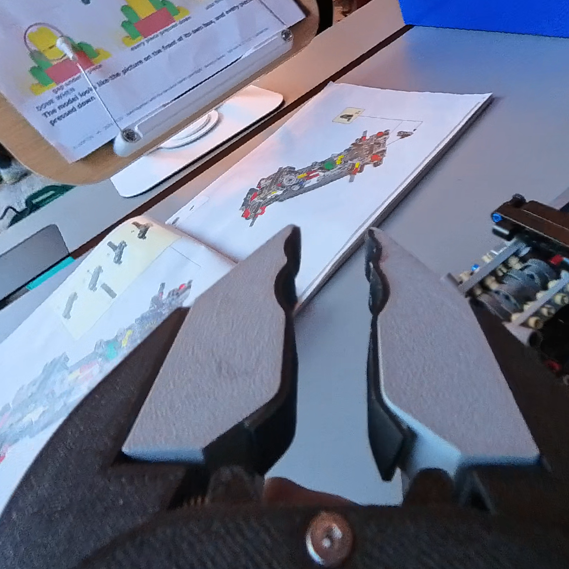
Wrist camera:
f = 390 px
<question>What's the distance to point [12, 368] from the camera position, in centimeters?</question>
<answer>30.8 centimeters</answer>
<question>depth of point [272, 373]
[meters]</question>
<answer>0.079 meters</answer>
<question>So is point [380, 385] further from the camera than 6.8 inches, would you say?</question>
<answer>Nope</answer>
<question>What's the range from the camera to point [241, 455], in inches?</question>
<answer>2.8 inches</answer>
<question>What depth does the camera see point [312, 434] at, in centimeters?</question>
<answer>19.3 centimeters</answer>
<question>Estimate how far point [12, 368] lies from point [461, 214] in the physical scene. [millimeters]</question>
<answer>333 millimeters</answer>
